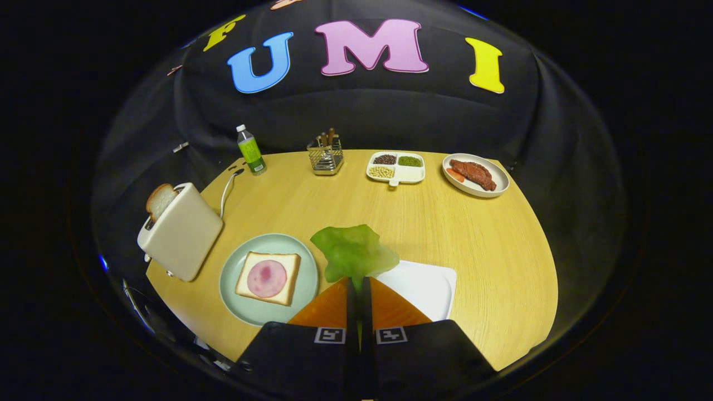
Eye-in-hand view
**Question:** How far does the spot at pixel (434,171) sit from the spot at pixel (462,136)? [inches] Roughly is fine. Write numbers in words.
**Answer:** eleven inches

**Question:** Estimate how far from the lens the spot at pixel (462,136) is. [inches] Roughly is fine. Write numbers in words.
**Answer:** twenty-three inches

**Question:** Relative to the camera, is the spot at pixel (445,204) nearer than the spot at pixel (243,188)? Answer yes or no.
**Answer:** yes

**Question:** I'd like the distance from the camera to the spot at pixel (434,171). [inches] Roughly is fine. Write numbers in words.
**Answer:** twenty inches

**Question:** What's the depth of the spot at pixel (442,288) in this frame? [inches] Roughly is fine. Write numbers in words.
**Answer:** nine inches

